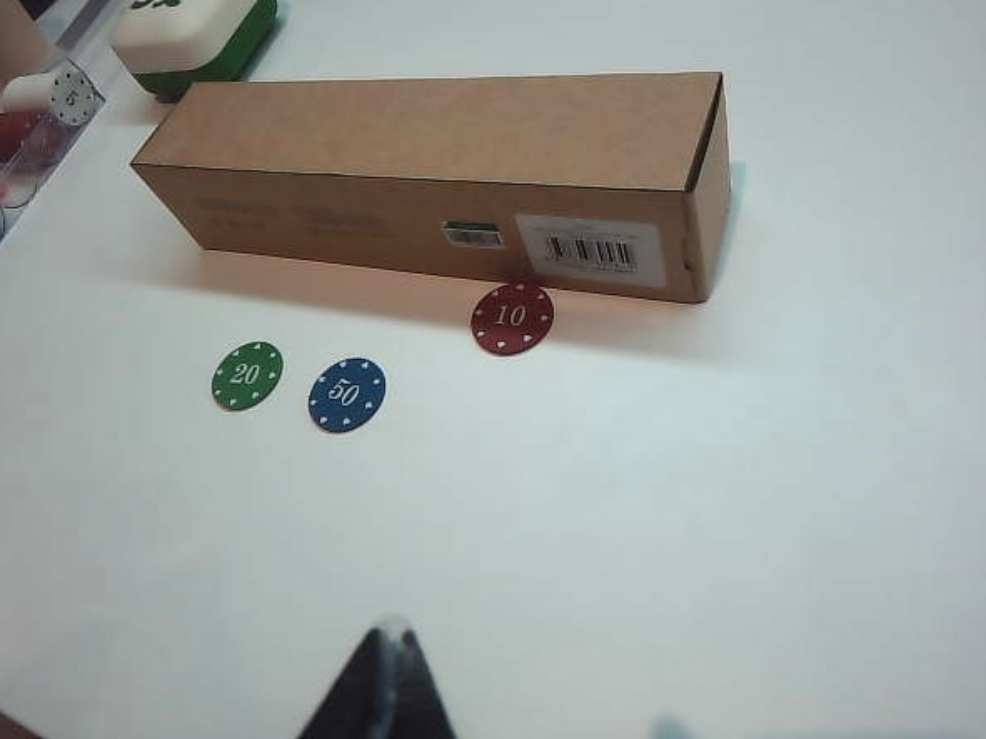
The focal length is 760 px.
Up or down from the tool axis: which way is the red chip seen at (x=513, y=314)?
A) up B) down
B)
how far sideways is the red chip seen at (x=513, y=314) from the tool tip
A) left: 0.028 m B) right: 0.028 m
B)
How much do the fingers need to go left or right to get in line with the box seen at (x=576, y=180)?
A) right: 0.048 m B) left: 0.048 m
A)
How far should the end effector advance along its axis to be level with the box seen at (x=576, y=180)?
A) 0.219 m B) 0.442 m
A)
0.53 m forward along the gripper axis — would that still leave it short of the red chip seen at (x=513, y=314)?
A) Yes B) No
B)
